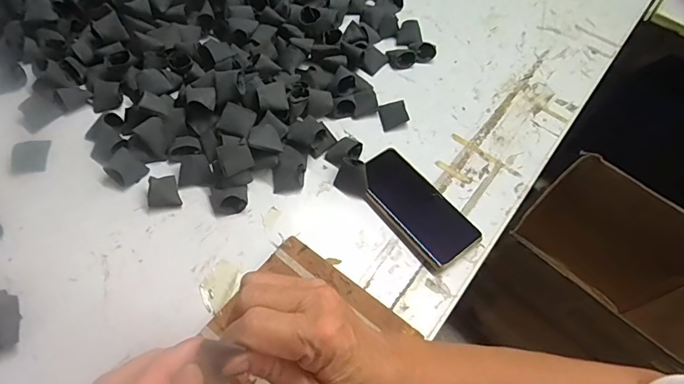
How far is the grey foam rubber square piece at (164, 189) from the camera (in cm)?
51.9
